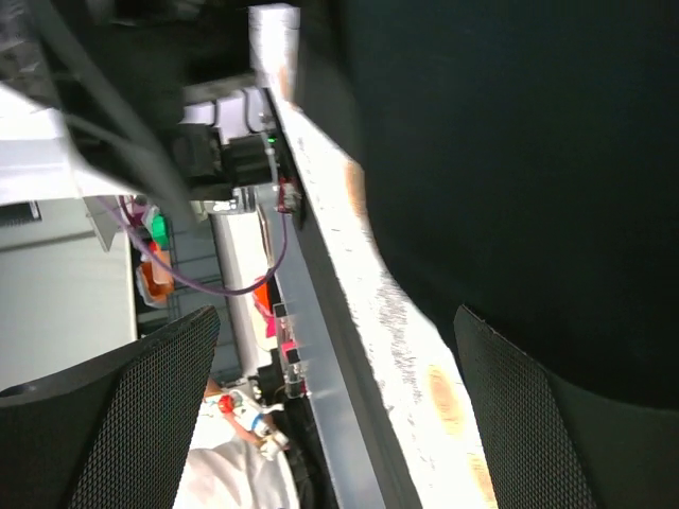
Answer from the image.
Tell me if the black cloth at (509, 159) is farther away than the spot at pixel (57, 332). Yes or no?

No

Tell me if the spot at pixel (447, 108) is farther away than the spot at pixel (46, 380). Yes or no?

Yes

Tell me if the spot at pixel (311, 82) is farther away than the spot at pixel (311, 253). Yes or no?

No

